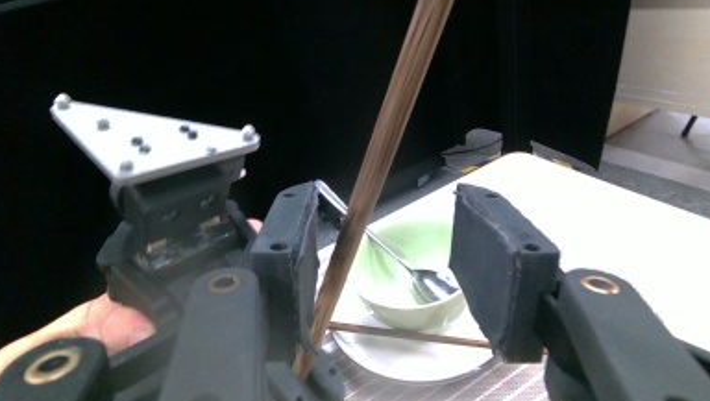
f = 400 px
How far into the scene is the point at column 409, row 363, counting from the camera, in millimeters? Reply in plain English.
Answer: The camera is separated from the point at column 409, row 363 by 360 mm.
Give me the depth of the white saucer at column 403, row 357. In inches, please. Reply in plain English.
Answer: The range from the camera to the white saucer at column 403, row 357 is 14.4 in.
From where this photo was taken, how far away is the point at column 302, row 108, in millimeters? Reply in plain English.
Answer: In camera coordinates, the point at column 302, row 108 has a depth of 1320 mm.
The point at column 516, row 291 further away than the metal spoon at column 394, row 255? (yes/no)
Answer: No
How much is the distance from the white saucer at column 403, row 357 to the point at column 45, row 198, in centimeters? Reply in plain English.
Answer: distance from the white saucer at column 403, row 357 to the point at column 45, row 198 is roughly 109.1 cm
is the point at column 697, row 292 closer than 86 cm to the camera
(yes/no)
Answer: Yes
